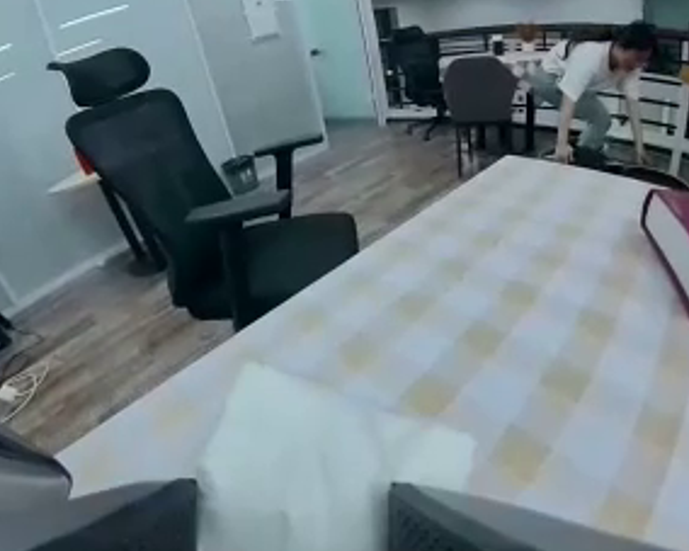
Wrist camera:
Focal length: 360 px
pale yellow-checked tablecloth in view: 1
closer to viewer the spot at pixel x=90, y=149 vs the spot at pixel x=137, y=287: spot at pixel x=90, y=149
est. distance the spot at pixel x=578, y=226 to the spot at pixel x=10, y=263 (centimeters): 316
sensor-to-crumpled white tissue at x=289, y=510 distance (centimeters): 8
